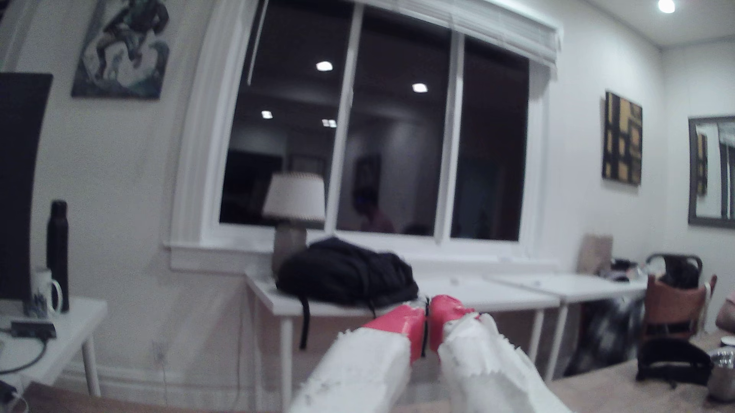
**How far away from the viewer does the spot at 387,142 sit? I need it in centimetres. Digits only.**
215.1

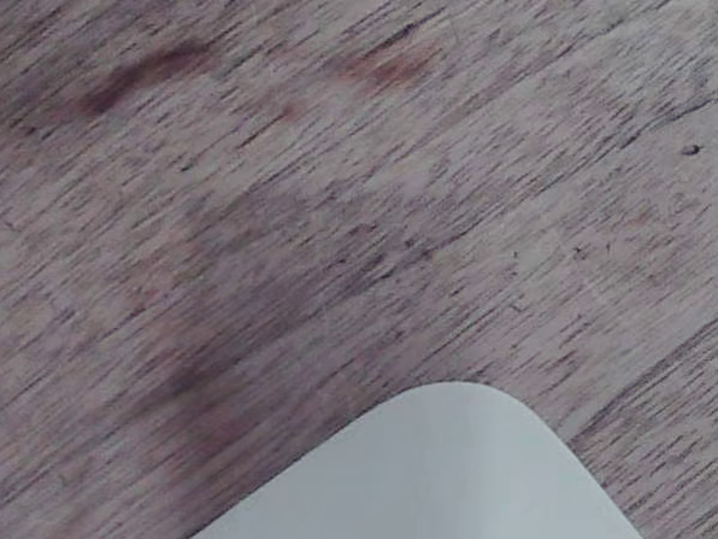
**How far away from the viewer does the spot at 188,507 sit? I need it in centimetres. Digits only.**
17.5

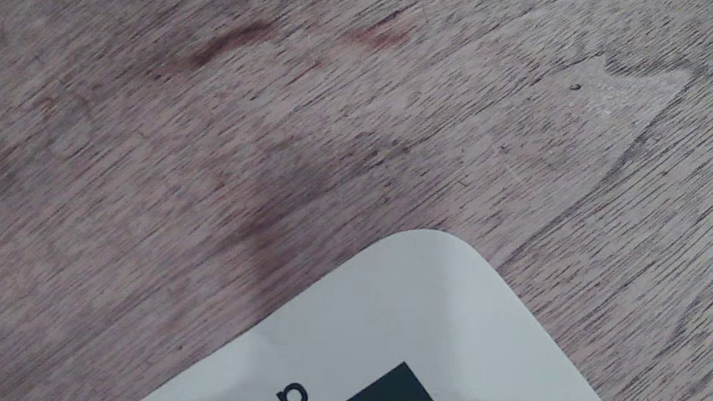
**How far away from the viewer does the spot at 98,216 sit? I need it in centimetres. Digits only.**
17.9

